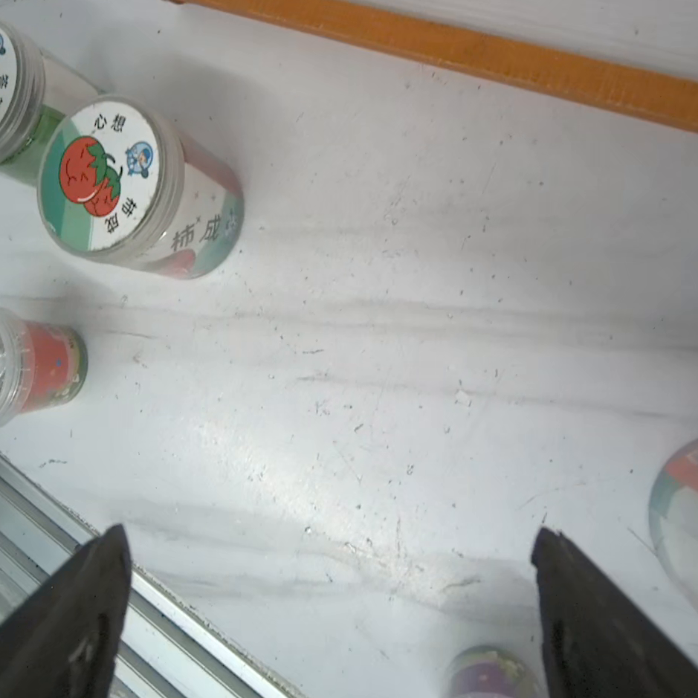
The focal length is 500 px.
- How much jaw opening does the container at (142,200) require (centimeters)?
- 7.3 centimeters
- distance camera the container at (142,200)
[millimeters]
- 250 millimeters
